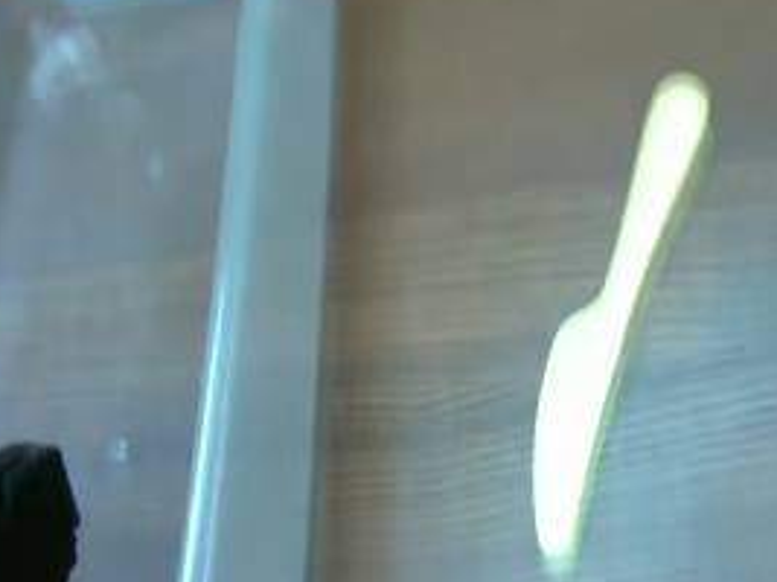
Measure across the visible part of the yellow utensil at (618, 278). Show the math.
Physical size ≈ 17.8 cm
Edges: (536, 535), (684, 75)
Apparent size = sqrt((684 - 536)^2 + (535 - 75)^2) = 483 px
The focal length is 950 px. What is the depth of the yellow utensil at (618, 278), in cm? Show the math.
Distance = focal length * physical size / apparent size = 950 * 17.8 / 483 = 35.0 cm
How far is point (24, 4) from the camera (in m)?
0.445
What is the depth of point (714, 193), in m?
0.351
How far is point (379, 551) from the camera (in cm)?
32.3
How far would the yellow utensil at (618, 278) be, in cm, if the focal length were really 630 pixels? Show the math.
Distance = focal length * physical size / apparent size = 630 * 17.8 / 483 = 23.2 cm
